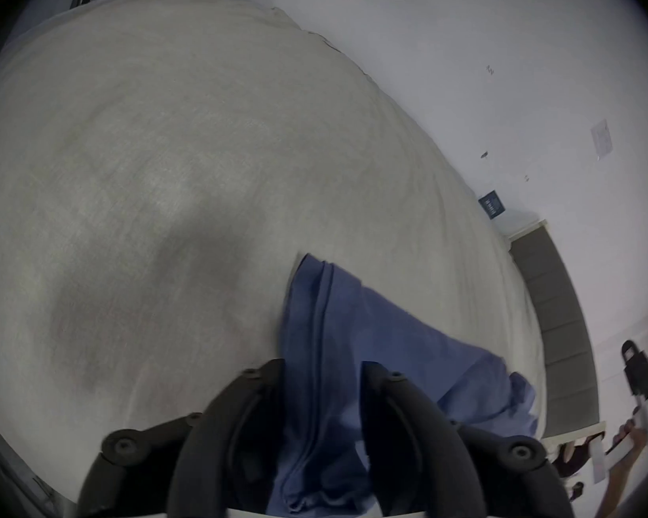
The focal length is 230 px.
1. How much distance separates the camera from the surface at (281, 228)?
157 millimetres.
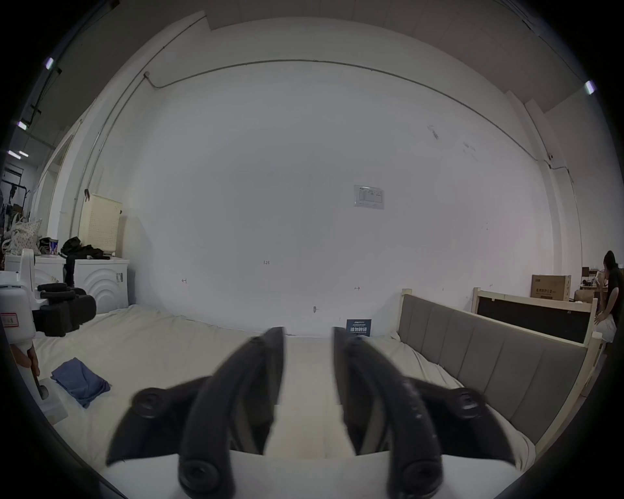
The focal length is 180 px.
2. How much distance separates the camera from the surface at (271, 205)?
1216 millimetres.
